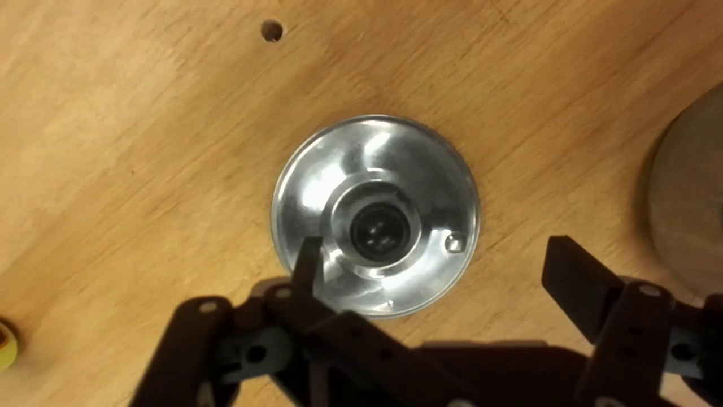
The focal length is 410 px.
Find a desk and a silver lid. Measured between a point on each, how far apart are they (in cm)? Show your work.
Desk: pixel (508, 169), depth ≈ 19.3 cm
Silver lid: pixel (375, 216), depth ≈ 17.6 cm
Gap across the image ≈ 6.6 cm
Depth gap = 19.3 - 17.6 = 1.7 cm
Distance = sqrt(gap across the image^2 + depth gap^2) = sqrt(6.6^2 + 1.7^2) = 6.8 cm
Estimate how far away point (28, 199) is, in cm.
19.6
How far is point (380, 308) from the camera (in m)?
0.195
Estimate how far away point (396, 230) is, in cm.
17.6
